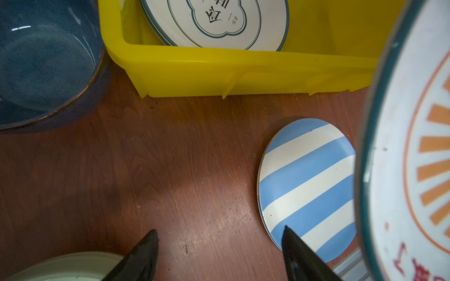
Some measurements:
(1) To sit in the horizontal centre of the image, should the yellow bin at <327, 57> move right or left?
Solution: left
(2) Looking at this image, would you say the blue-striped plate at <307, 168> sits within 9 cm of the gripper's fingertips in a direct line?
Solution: no
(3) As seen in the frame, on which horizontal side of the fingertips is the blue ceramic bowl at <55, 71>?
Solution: left
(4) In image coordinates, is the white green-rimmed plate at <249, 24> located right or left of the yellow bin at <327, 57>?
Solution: left
